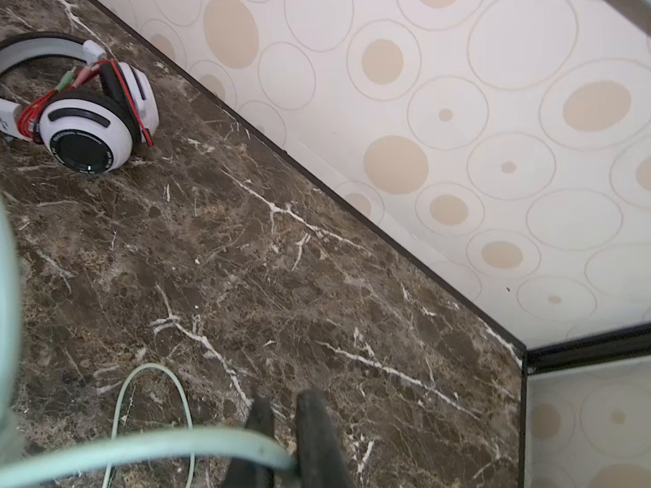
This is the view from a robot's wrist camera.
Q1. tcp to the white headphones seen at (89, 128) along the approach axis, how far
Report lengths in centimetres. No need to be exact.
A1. 33 cm

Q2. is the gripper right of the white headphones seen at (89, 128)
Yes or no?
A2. yes

